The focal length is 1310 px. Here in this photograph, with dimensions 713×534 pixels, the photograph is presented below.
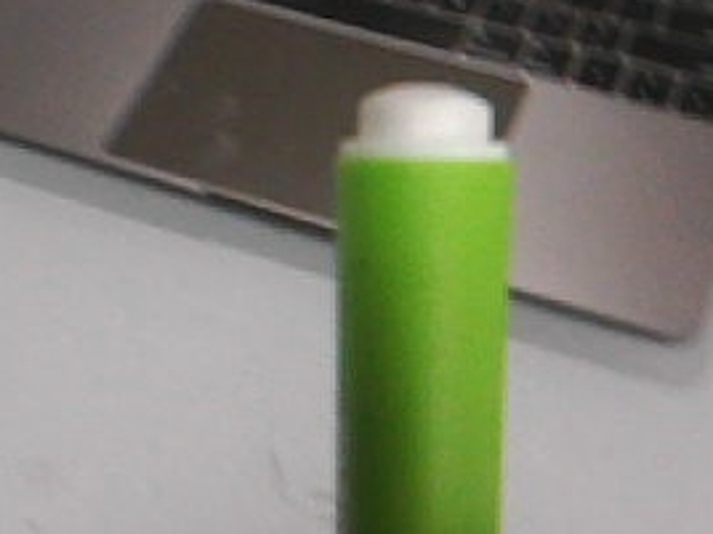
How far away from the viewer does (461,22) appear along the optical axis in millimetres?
515

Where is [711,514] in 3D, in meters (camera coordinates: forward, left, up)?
(0.393, -0.108, -0.075)

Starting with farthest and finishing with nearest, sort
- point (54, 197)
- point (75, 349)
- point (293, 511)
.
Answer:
point (54, 197) > point (75, 349) > point (293, 511)

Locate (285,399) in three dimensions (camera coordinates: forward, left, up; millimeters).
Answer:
(427, 23, -44)

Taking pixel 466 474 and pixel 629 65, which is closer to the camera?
pixel 466 474

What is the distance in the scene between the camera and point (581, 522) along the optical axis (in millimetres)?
394

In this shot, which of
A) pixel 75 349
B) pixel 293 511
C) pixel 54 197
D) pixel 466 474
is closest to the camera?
pixel 466 474

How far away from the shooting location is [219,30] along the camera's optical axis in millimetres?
520

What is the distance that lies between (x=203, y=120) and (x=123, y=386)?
0.367 feet

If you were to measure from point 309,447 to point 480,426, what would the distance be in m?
0.315

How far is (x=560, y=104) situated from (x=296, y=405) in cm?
15.4

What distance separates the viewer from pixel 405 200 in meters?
0.101

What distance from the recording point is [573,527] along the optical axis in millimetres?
394

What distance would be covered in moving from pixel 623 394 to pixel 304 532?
112 mm

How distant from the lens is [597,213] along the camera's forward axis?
45.6cm

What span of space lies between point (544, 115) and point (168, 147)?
13.8cm

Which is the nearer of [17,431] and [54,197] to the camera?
[17,431]

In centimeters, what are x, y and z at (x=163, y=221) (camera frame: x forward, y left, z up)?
(47.6, 6.9, 1.6)

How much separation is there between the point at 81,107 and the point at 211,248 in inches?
3.19

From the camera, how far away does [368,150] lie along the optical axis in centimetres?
10.3

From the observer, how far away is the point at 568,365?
429 mm

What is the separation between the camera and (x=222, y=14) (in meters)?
0.525

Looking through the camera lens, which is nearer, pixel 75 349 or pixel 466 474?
pixel 466 474
